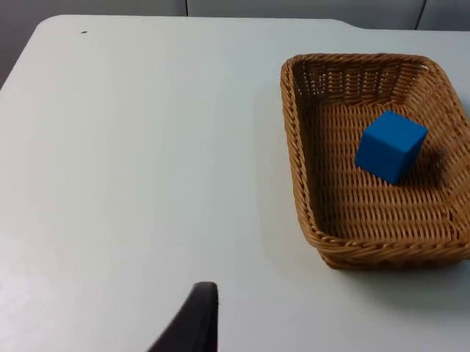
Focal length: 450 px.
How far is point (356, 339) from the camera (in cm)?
40.6
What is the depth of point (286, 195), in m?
0.514
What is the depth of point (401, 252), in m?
0.386
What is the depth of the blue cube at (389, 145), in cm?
49.2
